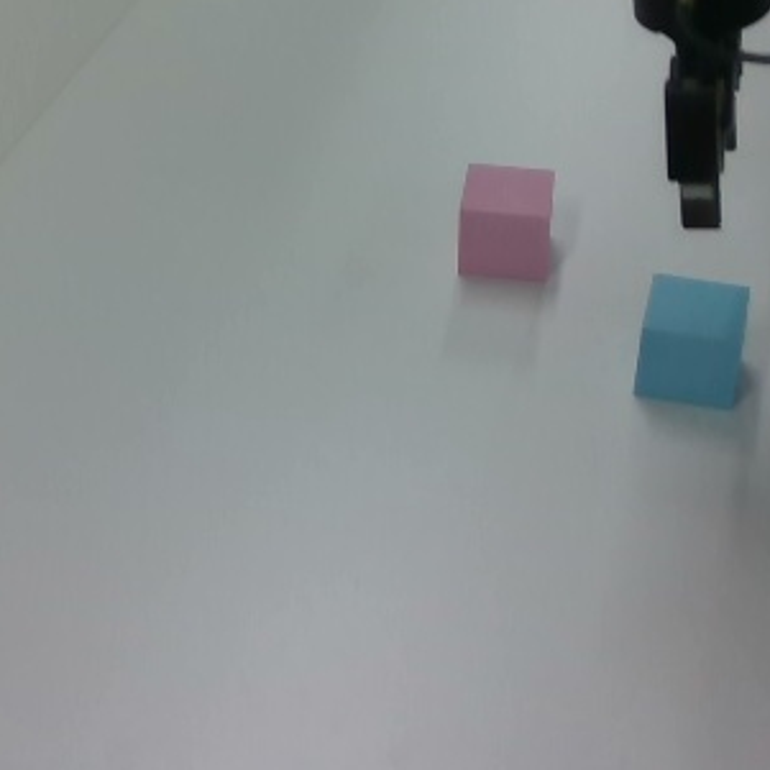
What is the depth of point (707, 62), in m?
0.853
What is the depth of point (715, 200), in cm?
88.5
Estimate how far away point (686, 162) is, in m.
0.863
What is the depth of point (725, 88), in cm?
87.0
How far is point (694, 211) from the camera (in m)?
0.885
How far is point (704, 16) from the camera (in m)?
0.842
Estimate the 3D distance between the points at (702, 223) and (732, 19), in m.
0.120
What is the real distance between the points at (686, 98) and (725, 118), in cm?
4.4
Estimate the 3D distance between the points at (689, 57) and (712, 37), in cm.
1.7
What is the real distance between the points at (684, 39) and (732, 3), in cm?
3.2
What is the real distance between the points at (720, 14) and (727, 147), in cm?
14.9
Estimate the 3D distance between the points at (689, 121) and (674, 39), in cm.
4.6
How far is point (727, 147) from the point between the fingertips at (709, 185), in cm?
4.4
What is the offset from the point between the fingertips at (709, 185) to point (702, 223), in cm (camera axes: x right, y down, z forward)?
-2.0, 2.3, -4.8
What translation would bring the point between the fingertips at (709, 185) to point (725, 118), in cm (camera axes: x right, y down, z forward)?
-1.4, -3.5, -6.8
